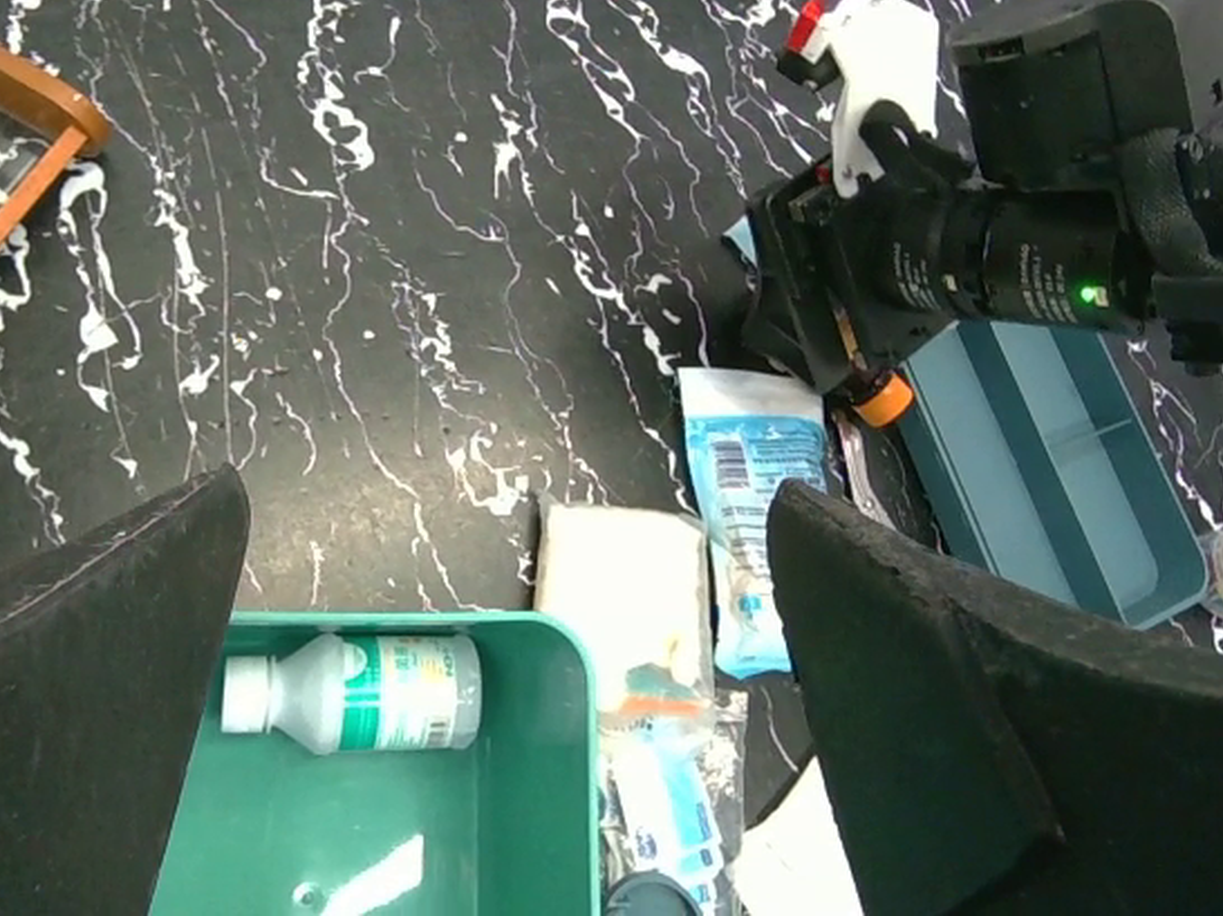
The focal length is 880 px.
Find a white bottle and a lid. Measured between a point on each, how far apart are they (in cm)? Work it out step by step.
White bottle: at (352, 693), depth ≈ 33.4 cm
Lid: at (247, 675), depth ≈ 33.3 cm
Difference in the image plane ≈ 4.1 cm
Depth difference = 33.4 − 33.3 = 0.1 cm
Distance = √(difference in the image plane² + depth difference²) = √(4.1² + 0.1²) = 4.1 cm
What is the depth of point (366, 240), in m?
0.439
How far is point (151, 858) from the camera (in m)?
0.113
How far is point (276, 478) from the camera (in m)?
0.394
